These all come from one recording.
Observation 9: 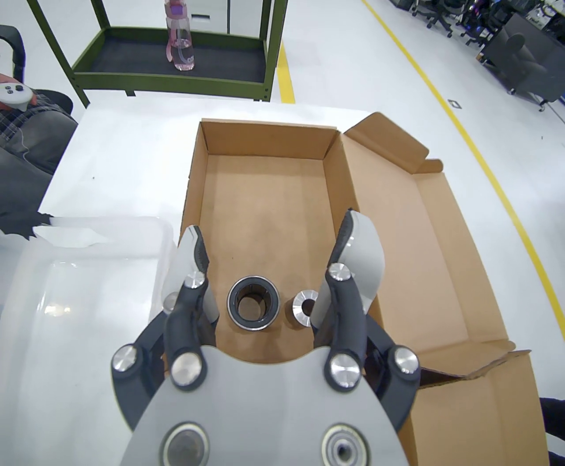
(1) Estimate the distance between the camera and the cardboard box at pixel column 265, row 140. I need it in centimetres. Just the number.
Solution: 34
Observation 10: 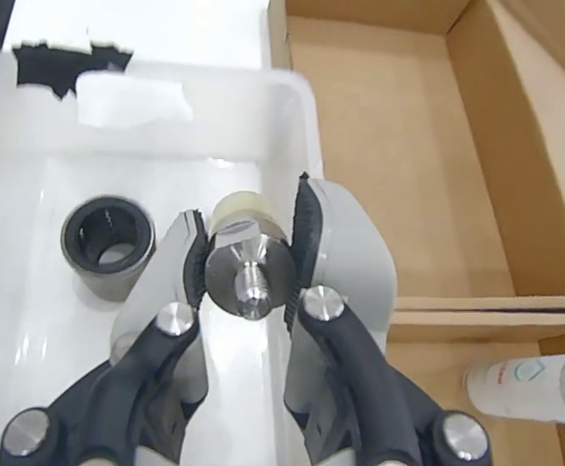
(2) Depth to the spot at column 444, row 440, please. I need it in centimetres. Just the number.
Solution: 7
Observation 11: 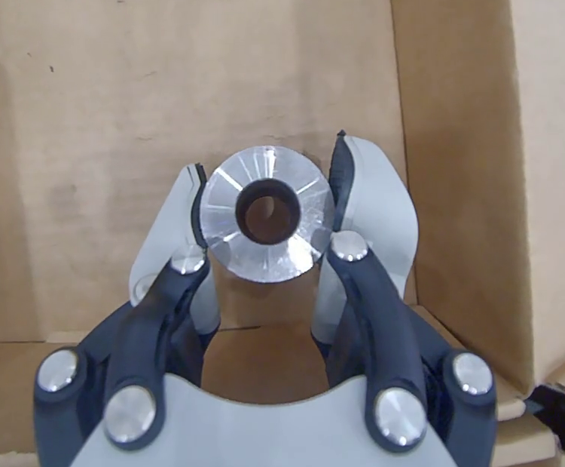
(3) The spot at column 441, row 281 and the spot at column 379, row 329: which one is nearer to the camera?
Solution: spot at column 379, row 329
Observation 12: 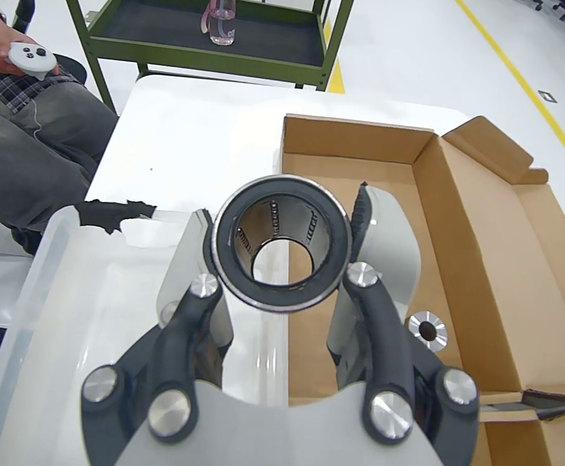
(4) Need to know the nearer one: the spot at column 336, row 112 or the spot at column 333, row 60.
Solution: spot at column 336, row 112
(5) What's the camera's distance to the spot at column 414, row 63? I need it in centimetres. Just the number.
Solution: 170
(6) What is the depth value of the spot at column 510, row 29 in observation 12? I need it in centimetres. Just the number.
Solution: 226
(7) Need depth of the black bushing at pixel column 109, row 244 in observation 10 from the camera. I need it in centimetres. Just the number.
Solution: 27
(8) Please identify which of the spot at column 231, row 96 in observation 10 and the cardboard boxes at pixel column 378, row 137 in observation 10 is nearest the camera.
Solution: spot at column 231, row 96 in observation 10
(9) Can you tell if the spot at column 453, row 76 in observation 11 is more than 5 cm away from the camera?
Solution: Yes.
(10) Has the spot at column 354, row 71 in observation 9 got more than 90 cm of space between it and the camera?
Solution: Yes.
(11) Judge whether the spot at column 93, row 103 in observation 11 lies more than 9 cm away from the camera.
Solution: Yes.
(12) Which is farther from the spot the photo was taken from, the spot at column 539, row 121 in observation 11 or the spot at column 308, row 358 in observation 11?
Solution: spot at column 308, row 358 in observation 11
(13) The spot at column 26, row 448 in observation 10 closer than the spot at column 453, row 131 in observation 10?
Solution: Yes.
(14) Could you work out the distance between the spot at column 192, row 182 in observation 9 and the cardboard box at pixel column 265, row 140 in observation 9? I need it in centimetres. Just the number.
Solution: 14
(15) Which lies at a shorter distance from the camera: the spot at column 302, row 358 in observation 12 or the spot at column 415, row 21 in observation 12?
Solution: spot at column 302, row 358 in observation 12
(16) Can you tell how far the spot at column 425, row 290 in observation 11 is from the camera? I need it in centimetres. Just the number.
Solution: 16
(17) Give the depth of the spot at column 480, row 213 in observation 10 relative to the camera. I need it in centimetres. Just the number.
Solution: 38
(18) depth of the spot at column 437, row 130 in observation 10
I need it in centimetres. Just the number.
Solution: 40
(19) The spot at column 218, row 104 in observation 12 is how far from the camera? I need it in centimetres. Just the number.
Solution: 47
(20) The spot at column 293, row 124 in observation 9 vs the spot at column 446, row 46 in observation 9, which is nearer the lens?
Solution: spot at column 293, row 124 in observation 9
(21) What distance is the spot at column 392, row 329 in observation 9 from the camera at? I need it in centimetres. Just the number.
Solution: 21
